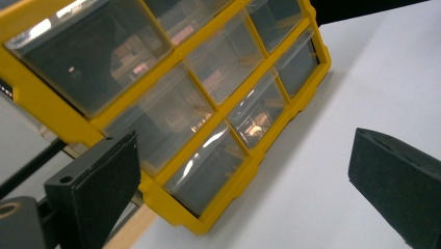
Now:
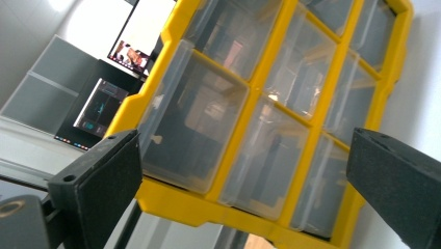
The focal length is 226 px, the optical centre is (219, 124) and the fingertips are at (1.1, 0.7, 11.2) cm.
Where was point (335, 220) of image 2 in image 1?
[208, 204]
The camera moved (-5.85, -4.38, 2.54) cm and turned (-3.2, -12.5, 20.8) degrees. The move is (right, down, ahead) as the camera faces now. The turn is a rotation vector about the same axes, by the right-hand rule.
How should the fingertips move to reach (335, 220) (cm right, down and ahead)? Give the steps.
Same point in image 1: (208, 204)
Lens distortion: small
Corrected for the turn = (208, 204) rotated by (3.2, 12.5, -20.8) degrees = (284, 182)
Disparity in x = 284 - 335 = -51 px
Pixels from centre = 284 - 219 = 65 px
Depth = (focal length * move right - pixels from centre * move ahead) / disparity = (226 * (-5.85) - 65 * 2.54) / (-51) = (-1322.1 - 165.1) / (-51) = -1487.2 / (-51) = 29.2 cm
Right of the camera ~ 15.1 cm
Down from the camera ~ 12.7 cm
From the fingertips = (right, down, depth) - fingertips = (15.1, 12.7, 29.2) - (1.1, 0.7, 11.2) = (14.0, 12.0, 18.0) cm
If I closed now, would that point be between the fingertips? no
